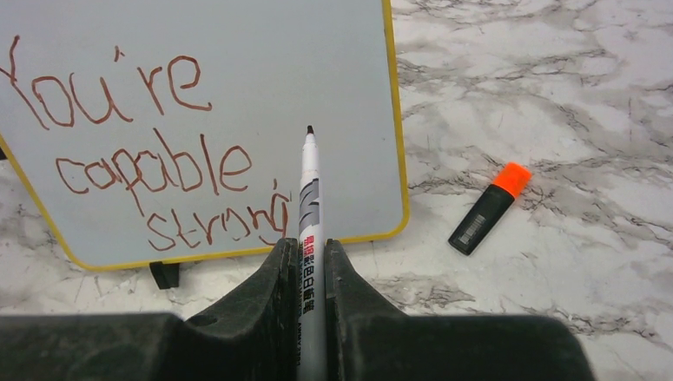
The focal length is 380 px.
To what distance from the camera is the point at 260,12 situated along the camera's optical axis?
27.1 cm

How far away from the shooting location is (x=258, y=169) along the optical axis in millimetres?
327

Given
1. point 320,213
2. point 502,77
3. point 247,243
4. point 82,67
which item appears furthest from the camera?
point 502,77

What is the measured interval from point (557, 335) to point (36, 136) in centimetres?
40.4

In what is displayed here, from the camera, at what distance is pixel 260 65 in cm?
28.7

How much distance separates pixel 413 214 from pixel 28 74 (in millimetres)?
360

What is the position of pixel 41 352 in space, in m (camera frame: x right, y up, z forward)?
(-0.026, -0.014, 0.032)

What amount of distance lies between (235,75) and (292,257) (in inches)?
8.47

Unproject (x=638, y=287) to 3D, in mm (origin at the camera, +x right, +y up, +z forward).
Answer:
(262, -85, 328)

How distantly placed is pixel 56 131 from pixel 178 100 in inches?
4.56

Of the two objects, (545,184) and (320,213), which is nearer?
(320,213)

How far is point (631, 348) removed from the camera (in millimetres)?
309

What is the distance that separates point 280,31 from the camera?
276 mm

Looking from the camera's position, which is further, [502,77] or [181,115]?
[502,77]

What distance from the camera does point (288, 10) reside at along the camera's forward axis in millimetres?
270

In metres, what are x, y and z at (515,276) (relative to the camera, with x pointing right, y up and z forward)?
(0.164, -0.079, 0.347)

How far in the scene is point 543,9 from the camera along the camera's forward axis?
48.4cm

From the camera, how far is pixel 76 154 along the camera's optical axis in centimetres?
32.5

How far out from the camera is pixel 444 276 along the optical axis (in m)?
0.36

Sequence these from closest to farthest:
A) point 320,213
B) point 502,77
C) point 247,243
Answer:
1. point 320,213
2. point 247,243
3. point 502,77

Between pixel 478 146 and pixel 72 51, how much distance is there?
38.5cm

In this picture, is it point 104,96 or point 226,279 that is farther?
point 226,279

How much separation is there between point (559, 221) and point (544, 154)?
0.07m
